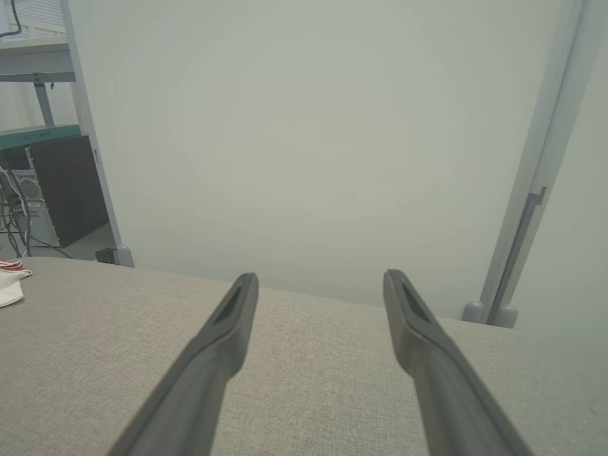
Tell me the distance from the viewpoint to pixel (x=583, y=154). In cm, please.
Around 50.5 cm.
What's the camera's distance to pixel (x=384, y=370) in cm?
31.5 cm or so.
distance from camera to pixel (x=16, y=36) in cm?
Close to 73.5 cm.
camera to pixel (x=451, y=78) distance pls
In cm, please.
It's about 51.2 cm away.
How far into the scene is pixel (x=290, y=344), counting from the camera in cm?
Estimated at 34.6 cm.
